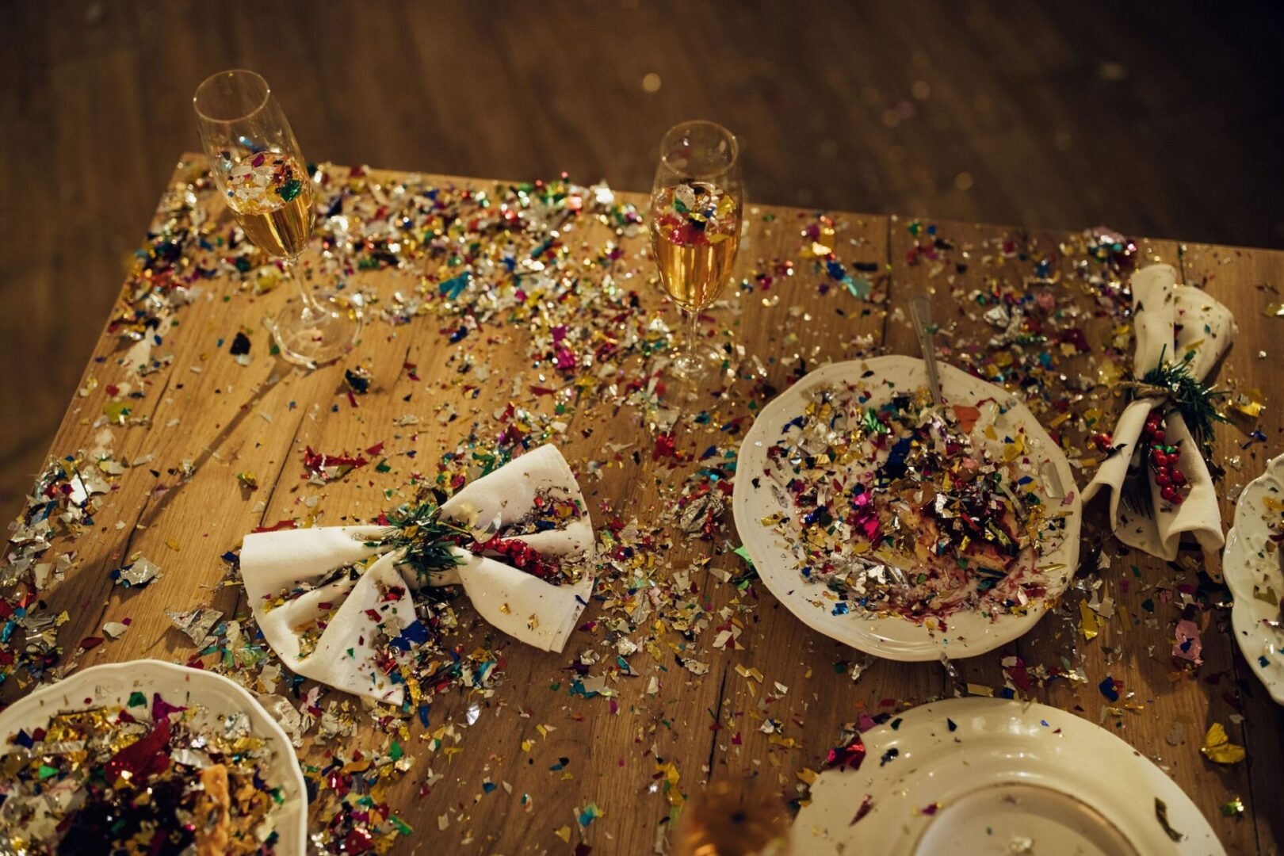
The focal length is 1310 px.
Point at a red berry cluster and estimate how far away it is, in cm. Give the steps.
Pixel: (520, 557)
Edges: (472, 542), (560, 574)
Size in pixels = √((560 - 472)² + (574 - 542)²) = 94 px
Physical size ≈ 5.8 cm
Depth = focal length × physical size / size in pixels = 1310 × 5.8 / 94 = 80.8 cm
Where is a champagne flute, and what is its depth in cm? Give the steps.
Pixel: (270, 203)
Edges: (223, 72), (326, 362)
Size in pixels = √((326 - 223)² + (362 - 72)²) = 308 px
Physical size ≈ 20.7 cm
Depth = focal length × physical size / size in pixels = 1310 × 20.7 / 308 = 88.0 cm
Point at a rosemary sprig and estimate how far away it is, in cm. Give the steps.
Pixel: (1182, 395)
Edges: (1151, 370), (1226, 421)
Size in pixels = √((1226 - 1151)² + (421 - 370)²) = 91 px
Physical size ≈ 6.0 cm
Depth = focal length × physical size / size in pixels = 1310 × 6.0 / 91 = 86.4 cm
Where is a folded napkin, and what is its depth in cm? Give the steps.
Pixel: (376, 579)
Edges: (258, 623), (592, 530)
Size in pixels = √((592 - 258)² + (623 - 530)²) = 347 px
Physical size ≈ 21.4 cm
Depth = focal length × physical size / size in pixels = 1310 × 21.4 / 347 = 80.8 cm
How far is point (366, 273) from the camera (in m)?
0.997
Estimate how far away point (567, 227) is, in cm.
101.2
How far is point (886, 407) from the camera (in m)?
0.871
